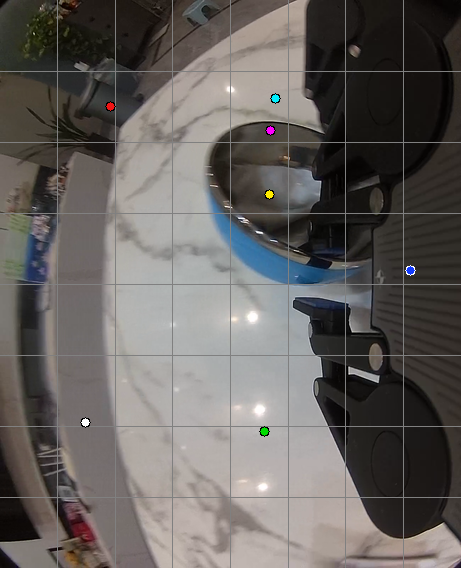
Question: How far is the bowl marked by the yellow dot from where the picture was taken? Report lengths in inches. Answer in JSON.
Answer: {"estimate_in": 7.1}

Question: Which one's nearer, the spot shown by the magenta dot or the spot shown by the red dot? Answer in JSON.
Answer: {"estimate": "spot shown by the magenta dot"}

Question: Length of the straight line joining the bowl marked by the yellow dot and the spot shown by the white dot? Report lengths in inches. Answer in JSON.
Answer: {"estimate_in": 59.5}

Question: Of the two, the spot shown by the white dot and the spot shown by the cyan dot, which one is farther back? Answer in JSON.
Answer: {"estimate": "spot shown by the white dot"}

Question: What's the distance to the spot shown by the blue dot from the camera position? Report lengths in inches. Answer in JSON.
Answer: {"estimate_in": 1.9}

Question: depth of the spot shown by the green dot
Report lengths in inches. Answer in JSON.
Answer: {"estimate_in": 8.5}

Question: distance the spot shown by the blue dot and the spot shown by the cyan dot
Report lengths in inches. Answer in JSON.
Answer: {"estimate_in": 11.3}

